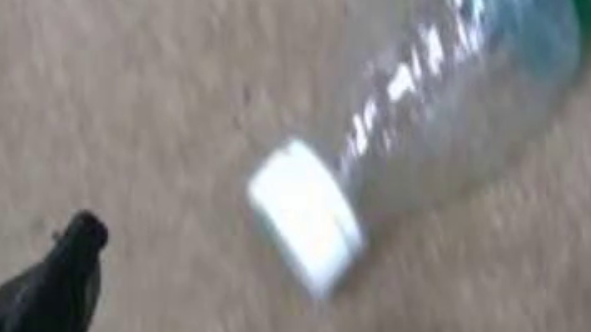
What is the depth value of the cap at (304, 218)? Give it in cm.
21.7 cm
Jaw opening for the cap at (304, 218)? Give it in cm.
2.1 cm
